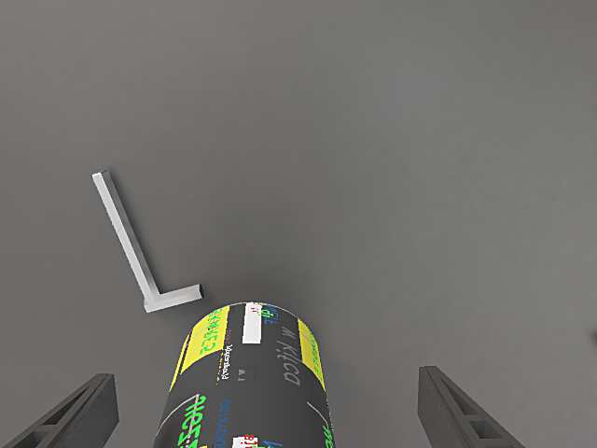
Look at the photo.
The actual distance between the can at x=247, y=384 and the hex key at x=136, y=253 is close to 0.087 m.
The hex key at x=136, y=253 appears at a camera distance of 0.216 m.
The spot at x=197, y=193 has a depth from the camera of 0.214 m.
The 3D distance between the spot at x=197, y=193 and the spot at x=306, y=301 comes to 0.080 m.
